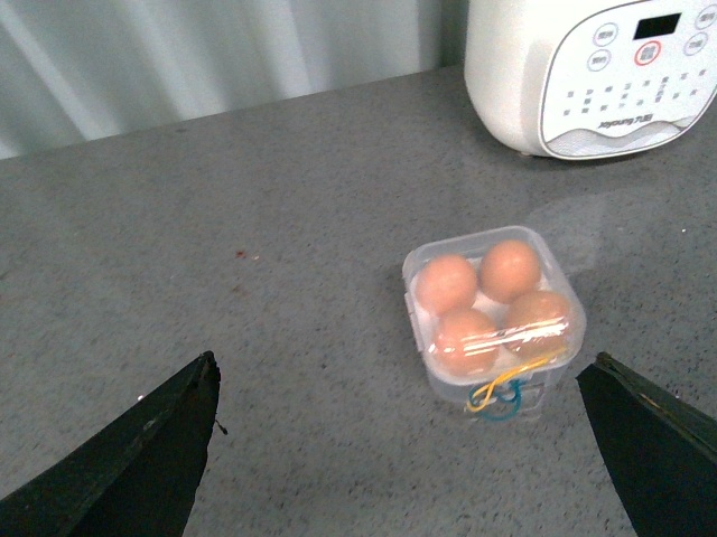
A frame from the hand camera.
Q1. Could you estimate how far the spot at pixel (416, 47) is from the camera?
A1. I'd say 591 millimeters.

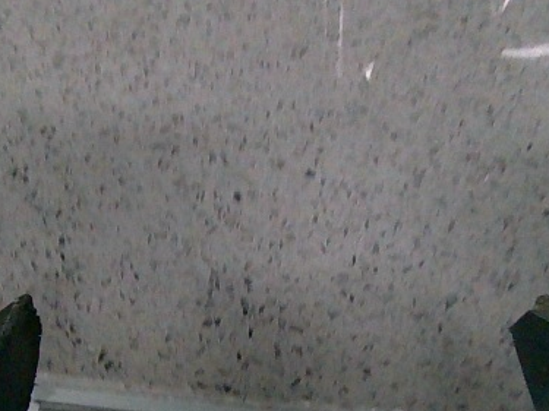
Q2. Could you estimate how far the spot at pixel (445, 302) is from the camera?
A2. I'd say 157 millimeters.

